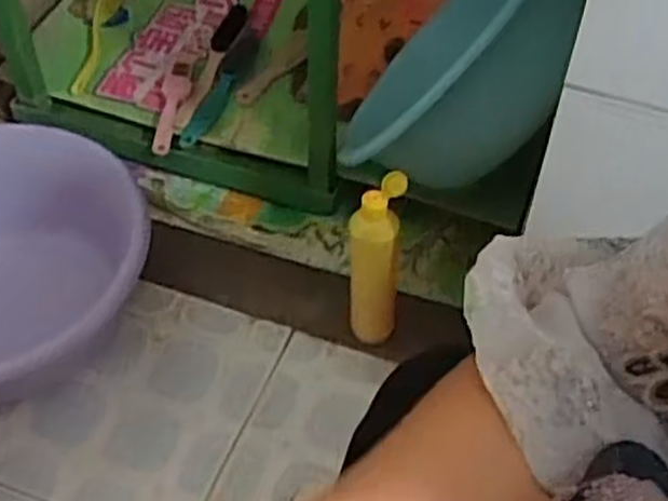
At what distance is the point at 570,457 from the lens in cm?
36.2

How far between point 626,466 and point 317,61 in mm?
925

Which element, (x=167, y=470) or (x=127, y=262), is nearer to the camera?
(x=167, y=470)

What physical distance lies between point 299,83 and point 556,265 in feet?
2.654

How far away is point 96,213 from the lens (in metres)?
1.064

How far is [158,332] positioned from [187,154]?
0.866ft

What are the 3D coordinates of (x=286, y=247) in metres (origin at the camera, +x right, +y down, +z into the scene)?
(-0.061, -0.003, 1.116)

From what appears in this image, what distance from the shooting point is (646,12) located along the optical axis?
552 millimetres

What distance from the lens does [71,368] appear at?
97.8 cm

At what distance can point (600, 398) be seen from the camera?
0.367m

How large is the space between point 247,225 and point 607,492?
813mm

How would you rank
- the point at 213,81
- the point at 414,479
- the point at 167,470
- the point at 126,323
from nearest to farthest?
the point at 414,479 → the point at 167,470 → the point at 126,323 → the point at 213,81

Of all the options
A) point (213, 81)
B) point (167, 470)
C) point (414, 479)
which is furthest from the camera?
point (213, 81)

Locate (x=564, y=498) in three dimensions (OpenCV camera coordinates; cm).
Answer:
(9.9, 10.7, 36.7)

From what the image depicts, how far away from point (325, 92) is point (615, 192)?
24.62 inches

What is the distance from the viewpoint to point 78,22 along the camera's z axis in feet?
4.398

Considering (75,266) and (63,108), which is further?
(63,108)

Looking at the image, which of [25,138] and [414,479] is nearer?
[414,479]

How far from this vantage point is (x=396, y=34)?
4.315 feet

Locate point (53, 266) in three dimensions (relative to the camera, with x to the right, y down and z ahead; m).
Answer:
(-0.339, 0.019, 1.060)

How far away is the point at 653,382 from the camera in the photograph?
0.373 m

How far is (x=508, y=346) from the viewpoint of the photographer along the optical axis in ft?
1.225

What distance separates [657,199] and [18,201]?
74.4 centimetres
